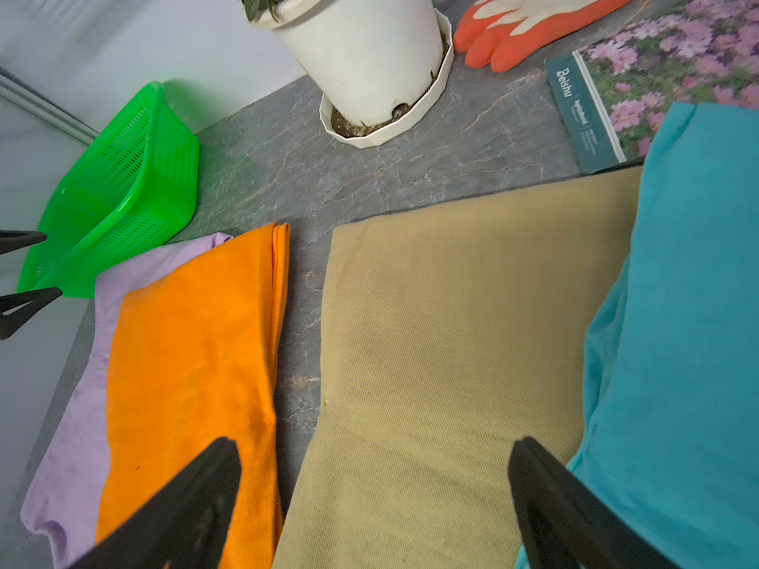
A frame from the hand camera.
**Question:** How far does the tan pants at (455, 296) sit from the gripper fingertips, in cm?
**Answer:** 16 cm.

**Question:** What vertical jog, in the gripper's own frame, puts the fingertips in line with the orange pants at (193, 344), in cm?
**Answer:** Down: 12 cm.

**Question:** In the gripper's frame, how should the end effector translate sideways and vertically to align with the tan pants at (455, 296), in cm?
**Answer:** Right: 6 cm, then down: 3 cm.

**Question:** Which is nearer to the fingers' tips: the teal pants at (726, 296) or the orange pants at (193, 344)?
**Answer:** The teal pants.

